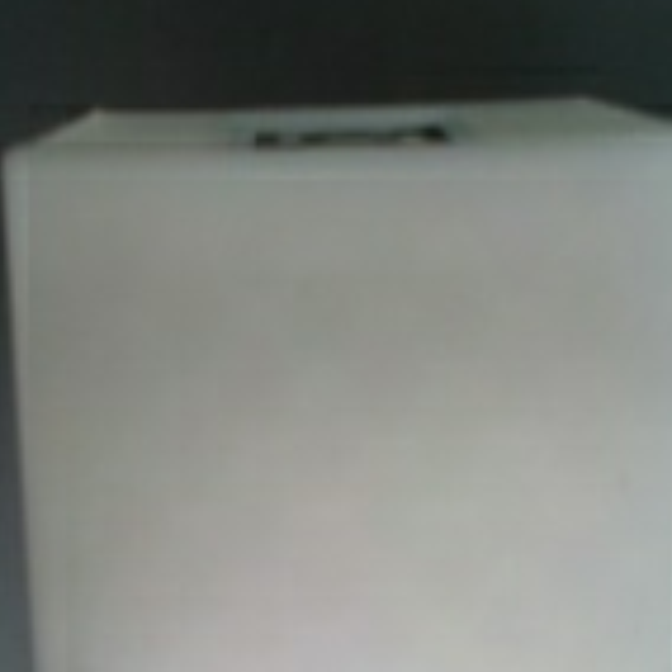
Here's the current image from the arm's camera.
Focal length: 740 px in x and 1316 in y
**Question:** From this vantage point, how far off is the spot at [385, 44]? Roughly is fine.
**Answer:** Approximately 24 cm.

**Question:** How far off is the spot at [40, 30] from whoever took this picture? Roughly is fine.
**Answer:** Looks like 23 cm.

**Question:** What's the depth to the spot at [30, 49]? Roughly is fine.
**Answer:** Maybe 23 cm.

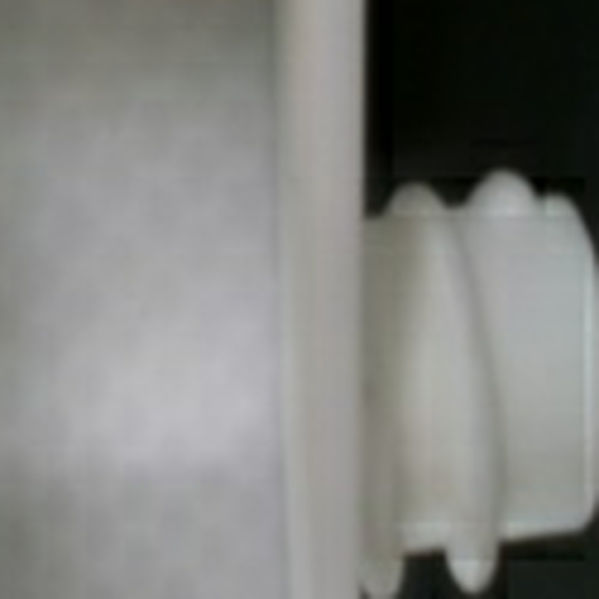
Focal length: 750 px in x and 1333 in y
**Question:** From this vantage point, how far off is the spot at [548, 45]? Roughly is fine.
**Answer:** Approximately 11 cm.

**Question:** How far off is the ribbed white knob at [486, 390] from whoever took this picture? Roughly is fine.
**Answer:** Looks like 7 cm.

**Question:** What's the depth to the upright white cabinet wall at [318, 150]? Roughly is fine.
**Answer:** Maybe 6 cm.

